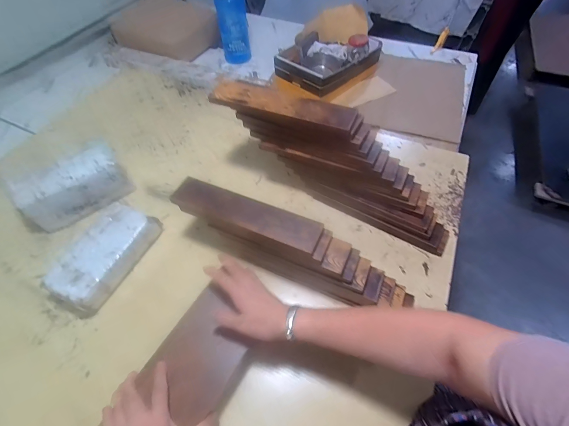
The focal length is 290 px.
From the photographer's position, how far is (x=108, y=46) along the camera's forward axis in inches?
44.38

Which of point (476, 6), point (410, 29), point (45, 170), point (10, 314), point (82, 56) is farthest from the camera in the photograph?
point (410, 29)

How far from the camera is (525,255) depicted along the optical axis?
1.575 m

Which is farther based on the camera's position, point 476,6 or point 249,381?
point 476,6

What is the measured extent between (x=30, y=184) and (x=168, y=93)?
517 millimetres

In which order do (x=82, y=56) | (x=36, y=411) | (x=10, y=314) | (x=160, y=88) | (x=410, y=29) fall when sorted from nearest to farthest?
(x=36, y=411) → (x=10, y=314) → (x=160, y=88) → (x=82, y=56) → (x=410, y=29)

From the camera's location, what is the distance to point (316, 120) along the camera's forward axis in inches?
19.81

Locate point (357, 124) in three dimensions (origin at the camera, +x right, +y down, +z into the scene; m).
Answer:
(0.132, -0.162, 0.522)

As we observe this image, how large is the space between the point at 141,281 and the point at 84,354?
0.151m

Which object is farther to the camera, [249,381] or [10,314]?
[10,314]

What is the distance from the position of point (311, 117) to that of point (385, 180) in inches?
7.10

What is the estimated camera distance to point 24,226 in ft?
2.185

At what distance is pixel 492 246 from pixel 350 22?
4.704 feet

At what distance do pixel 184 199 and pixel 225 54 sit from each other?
33.76 inches

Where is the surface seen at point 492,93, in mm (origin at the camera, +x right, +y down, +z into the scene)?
(1579, -914, 2188)

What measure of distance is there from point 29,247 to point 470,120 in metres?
2.813

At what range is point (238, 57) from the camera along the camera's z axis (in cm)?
113.0

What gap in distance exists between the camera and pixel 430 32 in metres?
1.568

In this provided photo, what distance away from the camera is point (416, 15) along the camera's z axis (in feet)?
5.091

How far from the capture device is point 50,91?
1.001 metres

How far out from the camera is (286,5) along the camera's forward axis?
1745 millimetres

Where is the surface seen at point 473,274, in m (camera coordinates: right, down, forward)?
(1.066, 0.348, 1.625)

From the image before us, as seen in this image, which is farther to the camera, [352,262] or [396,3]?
[396,3]
